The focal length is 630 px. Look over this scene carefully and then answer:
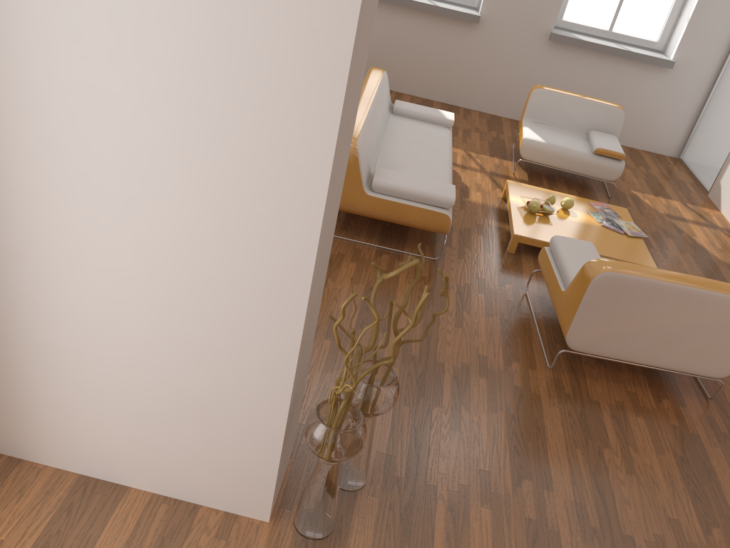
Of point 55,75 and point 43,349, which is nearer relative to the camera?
point 55,75

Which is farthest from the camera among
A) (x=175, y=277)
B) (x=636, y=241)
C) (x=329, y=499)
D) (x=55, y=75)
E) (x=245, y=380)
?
(x=636, y=241)

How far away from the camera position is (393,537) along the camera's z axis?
2.29 metres

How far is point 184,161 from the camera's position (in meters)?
1.59

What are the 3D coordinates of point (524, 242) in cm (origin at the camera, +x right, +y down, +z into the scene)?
(109, -21, 433)

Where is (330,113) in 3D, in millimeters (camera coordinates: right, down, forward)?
(-80, -374, 1469)

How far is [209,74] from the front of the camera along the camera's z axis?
57.7 inches

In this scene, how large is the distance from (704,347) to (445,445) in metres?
1.46

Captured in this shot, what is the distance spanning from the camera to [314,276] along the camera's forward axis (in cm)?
173

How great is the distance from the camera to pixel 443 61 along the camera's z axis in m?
7.09

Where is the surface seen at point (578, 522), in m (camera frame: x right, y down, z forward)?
(0.85, 0.99, 2.51)

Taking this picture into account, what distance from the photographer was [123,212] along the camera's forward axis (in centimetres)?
169

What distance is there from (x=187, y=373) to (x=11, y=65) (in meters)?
0.96

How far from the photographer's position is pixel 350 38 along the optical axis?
1.38 metres

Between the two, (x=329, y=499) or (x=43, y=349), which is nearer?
(x=43, y=349)

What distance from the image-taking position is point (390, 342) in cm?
327

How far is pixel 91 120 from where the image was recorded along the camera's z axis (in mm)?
1565

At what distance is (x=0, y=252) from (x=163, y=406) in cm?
67

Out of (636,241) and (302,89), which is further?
(636,241)

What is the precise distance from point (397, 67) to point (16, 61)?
609cm

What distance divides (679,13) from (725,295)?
16.7 ft

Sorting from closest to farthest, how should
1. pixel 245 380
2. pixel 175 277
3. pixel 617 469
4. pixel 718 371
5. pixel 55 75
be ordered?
pixel 55 75, pixel 175 277, pixel 245 380, pixel 617 469, pixel 718 371

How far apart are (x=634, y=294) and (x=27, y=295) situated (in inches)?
101
